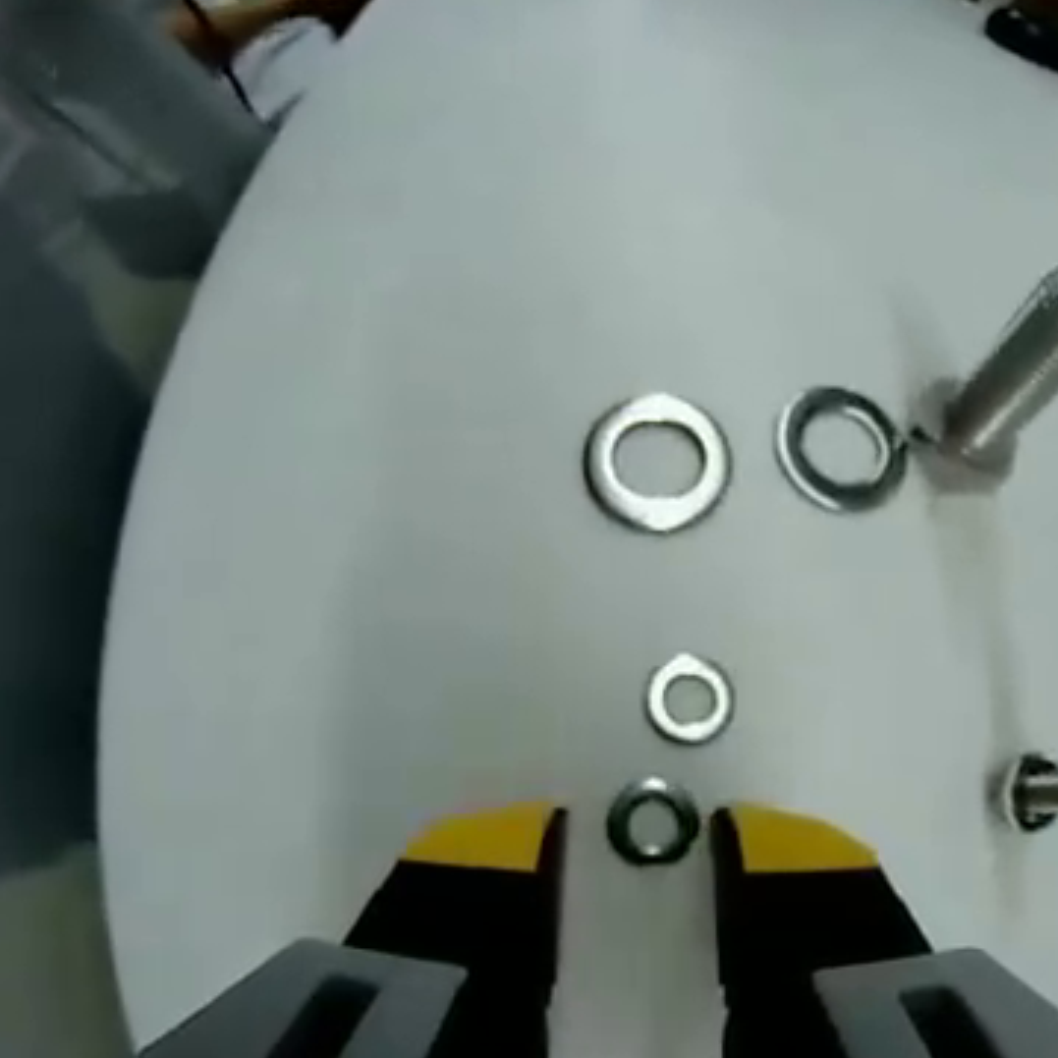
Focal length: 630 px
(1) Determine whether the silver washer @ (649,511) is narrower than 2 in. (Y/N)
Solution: Y.
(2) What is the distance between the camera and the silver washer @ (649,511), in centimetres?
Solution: I'd say 14.4 cm.
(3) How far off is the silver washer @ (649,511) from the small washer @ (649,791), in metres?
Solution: That's roughly 0.063 m.
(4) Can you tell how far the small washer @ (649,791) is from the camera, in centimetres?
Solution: 12.3 cm from the camera.
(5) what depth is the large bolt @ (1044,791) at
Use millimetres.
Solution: The camera is 104 mm from the large bolt @ (1044,791).
